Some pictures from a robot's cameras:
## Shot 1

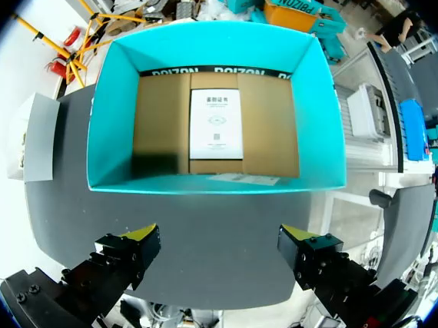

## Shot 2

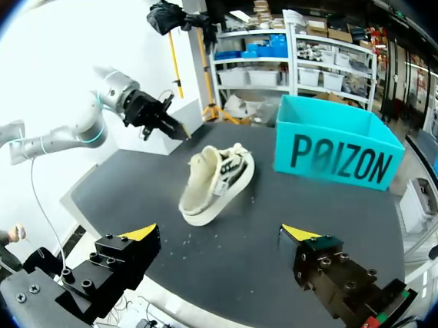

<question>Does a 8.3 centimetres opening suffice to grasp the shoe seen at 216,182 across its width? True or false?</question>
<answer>False</answer>
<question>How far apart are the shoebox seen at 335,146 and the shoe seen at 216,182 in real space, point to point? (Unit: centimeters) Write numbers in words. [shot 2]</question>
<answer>Thirty centimetres</answer>
